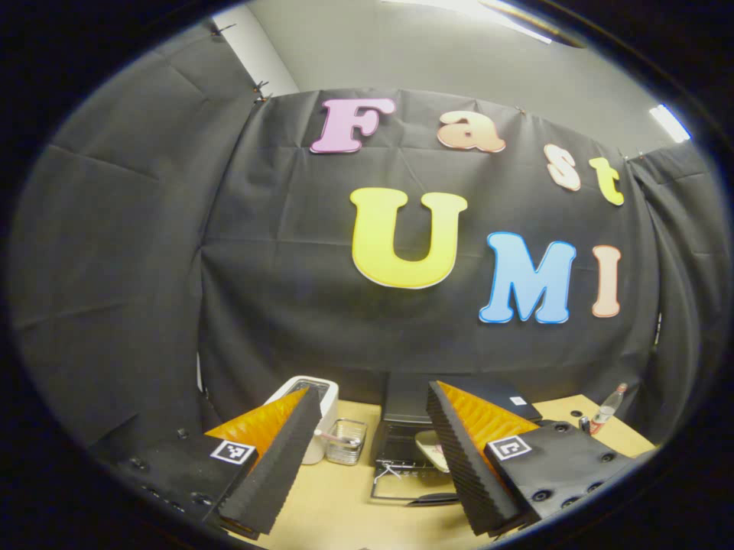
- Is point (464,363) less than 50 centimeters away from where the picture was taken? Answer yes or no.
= no
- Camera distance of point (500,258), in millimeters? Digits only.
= 676
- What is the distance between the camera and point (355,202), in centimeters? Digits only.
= 72.6
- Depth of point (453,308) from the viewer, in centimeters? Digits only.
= 69.0
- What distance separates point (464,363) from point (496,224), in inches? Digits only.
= 20.2
